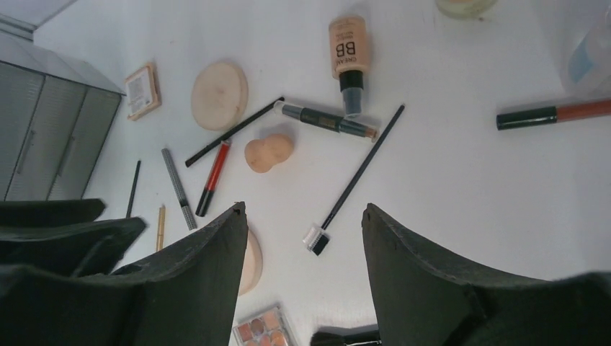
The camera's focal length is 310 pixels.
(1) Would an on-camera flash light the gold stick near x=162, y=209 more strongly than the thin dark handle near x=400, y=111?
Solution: no
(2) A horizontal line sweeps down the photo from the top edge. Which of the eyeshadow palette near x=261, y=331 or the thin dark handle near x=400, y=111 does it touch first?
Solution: the thin dark handle
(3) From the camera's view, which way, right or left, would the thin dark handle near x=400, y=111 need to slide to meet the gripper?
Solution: left
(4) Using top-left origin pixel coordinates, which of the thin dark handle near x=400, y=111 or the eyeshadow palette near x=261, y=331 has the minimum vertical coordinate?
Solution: the thin dark handle
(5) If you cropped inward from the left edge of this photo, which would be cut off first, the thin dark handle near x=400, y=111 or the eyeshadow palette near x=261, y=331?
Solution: the eyeshadow palette
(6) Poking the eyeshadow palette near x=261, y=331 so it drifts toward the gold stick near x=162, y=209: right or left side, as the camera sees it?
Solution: right
